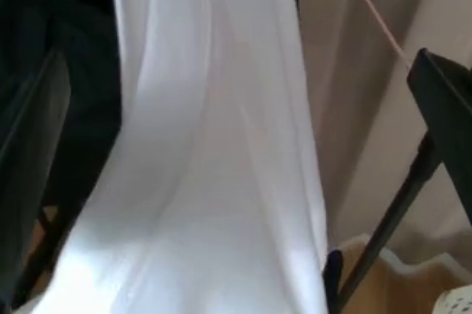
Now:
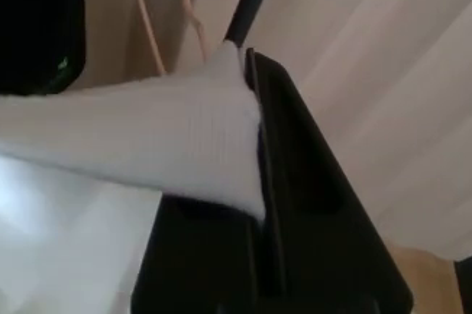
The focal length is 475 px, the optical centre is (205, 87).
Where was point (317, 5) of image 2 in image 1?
out of view
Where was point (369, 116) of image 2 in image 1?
out of view
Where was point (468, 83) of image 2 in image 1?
out of view
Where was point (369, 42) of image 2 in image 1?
out of view
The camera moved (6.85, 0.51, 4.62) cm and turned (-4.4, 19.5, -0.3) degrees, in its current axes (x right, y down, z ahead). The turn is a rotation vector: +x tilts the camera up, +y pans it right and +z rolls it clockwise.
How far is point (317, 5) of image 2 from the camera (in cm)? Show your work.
Same point in image 1: out of view, so can't triangulate
Estimated depth ≈ 74.3 cm
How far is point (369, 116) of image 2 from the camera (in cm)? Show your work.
Same point in image 1: out of view, so can't triangulate
Estimated depth ≈ 94.7 cm
